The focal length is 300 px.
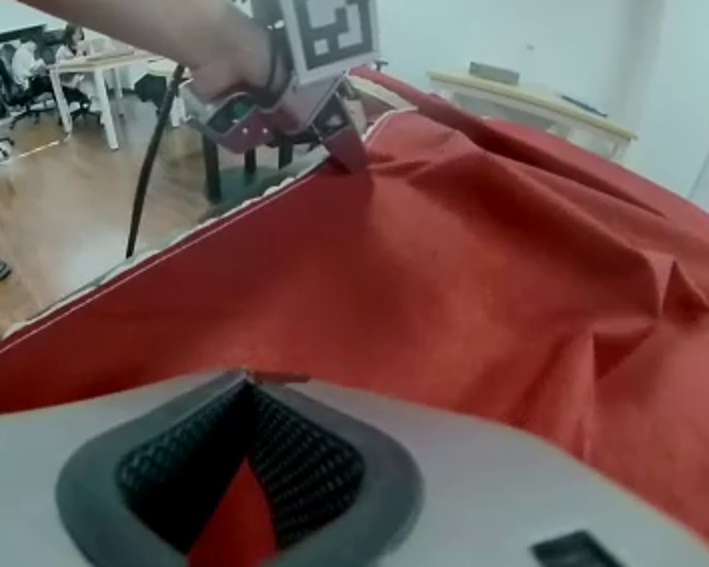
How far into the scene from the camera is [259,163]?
1.900 metres

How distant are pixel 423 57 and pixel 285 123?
7.917 ft

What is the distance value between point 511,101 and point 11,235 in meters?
2.658

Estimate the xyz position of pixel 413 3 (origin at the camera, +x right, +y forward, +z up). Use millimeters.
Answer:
(593, 1692, 1929)

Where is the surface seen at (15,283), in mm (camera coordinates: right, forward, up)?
(-1461, 803, -91)

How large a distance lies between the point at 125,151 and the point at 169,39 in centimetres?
251.4

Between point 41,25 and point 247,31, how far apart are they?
17.372 feet

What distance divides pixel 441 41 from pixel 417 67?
26.5 cm

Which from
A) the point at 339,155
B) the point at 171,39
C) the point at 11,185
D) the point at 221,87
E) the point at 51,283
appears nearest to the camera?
the point at 171,39

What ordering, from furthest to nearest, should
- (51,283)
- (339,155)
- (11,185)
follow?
(11,185)
(51,283)
(339,155)

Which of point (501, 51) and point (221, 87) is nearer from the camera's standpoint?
point (221, 87)

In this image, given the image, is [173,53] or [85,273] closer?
[173,53]

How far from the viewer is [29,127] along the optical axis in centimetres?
186.7

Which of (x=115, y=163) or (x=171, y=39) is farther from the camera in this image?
(x=115, y=163)

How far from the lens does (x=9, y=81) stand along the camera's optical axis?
1617mm

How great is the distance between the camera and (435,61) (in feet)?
6.383

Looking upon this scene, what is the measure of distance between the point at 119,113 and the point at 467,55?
140.76 inches

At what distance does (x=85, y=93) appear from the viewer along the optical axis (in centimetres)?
186.6

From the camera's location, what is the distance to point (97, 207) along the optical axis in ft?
4.161

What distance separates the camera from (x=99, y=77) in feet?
4.302

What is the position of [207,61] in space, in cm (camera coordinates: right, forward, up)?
(-8.6, 14.4, 14.3)

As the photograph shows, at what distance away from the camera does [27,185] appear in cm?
123.9

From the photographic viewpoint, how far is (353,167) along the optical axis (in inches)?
10.92
